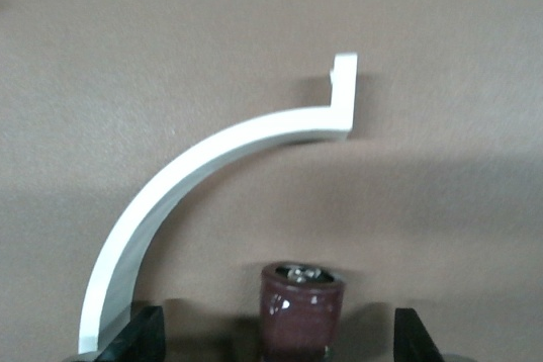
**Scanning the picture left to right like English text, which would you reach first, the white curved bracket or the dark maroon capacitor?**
the white curved bracket

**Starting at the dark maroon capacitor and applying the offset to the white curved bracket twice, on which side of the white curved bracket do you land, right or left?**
left

